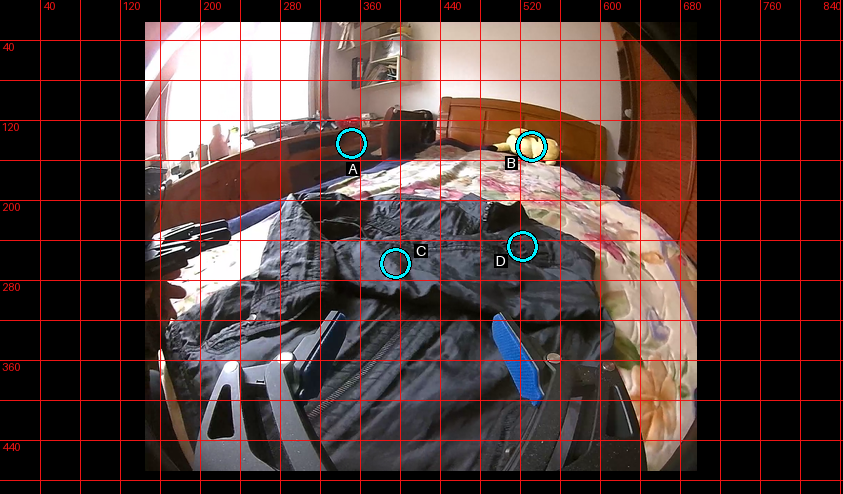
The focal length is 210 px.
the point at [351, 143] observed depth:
56 in.
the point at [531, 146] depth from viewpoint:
48 in.
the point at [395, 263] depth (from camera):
11 in.
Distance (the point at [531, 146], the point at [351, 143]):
52 in.
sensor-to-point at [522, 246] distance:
13 in.
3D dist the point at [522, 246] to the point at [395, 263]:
8 in.
